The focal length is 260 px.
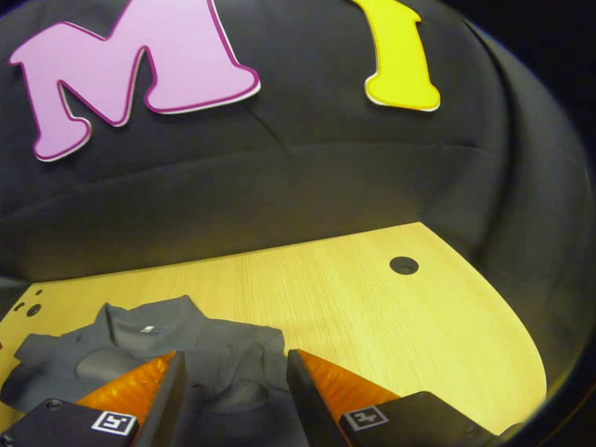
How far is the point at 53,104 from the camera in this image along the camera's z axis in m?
0.185

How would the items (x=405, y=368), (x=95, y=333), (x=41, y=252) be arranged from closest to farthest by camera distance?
1. (x=405, y=368)
2. (x=95, y=333)
3. (x=41, y=252)

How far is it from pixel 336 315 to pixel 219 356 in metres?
0.172

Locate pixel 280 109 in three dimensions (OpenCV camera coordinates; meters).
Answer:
(-0.014, -0.181, 0.319)

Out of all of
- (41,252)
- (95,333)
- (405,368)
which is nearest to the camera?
(405,368)

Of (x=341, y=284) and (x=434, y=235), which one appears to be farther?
(x=434, y=235)

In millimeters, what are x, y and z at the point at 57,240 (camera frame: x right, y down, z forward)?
(-467, 24, 323)

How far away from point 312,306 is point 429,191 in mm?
377

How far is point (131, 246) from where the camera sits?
396mm

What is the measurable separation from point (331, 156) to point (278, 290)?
0.257 m

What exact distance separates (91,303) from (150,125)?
414mm

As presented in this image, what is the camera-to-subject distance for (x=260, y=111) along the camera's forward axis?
0.313 metres

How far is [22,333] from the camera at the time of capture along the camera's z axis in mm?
234

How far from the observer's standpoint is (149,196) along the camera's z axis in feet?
1.121

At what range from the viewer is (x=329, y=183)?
42.3 centimetres

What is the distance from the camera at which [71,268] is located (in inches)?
15.20

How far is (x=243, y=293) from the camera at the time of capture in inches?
15.09

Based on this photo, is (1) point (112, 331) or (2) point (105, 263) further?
(2) point (105, 263)

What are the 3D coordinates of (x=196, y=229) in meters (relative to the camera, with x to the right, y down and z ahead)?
(-0.176, 0.011, 0.414)

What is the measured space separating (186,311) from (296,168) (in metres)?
0.301

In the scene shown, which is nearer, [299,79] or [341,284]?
[299,79]

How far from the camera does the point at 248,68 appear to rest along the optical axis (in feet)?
0.880

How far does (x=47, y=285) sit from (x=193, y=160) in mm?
600
